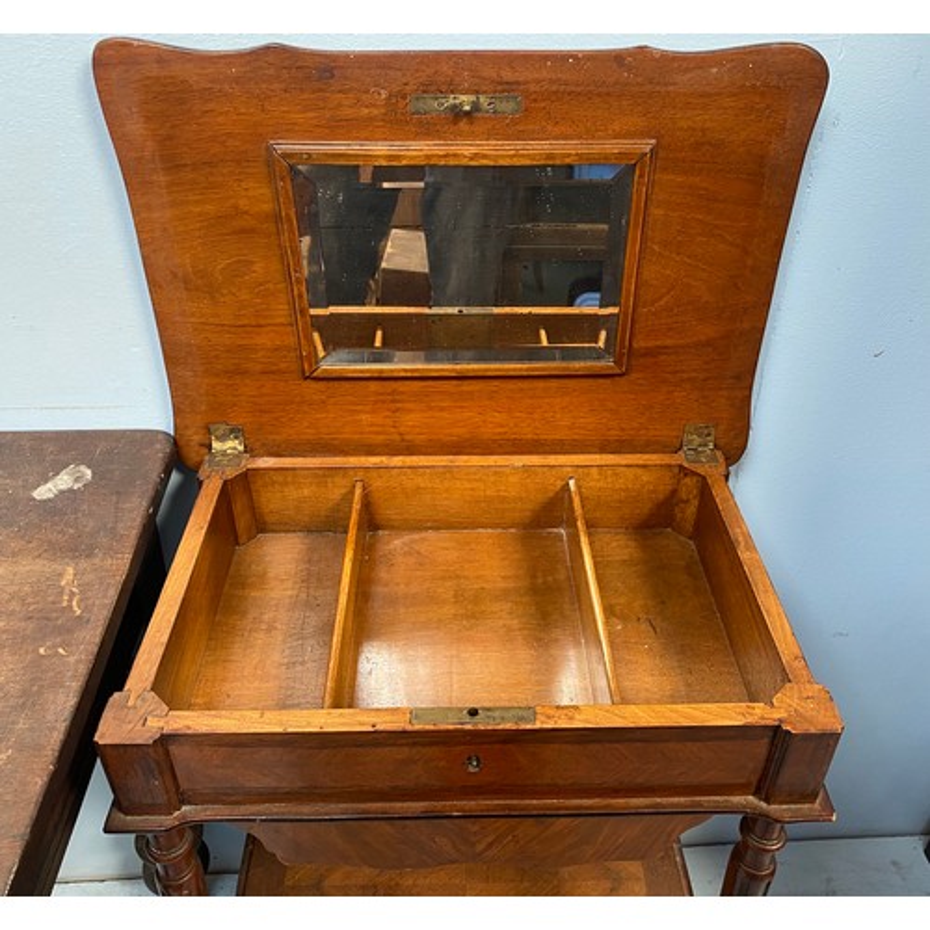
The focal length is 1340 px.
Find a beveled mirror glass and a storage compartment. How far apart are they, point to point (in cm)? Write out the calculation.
Beveled mirror glass: at (462, 263), depth ~ 99.8 cm
Storage compartment: at (462, 590), depth ~ 107.5 cm
Gap across the image ~ 25.2 cm
Depth gap = 107.5 - 99.8 = 7.7 cm
Total distance = sqrt(gap across the image**2 + depth gap**2) = sqrt(25.2**2 + 7.7**2) = 26.4 cm
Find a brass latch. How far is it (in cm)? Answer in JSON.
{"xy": [473, 715], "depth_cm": 88.2}
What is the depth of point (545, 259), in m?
0.993
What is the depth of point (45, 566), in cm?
97.2
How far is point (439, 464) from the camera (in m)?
1.087
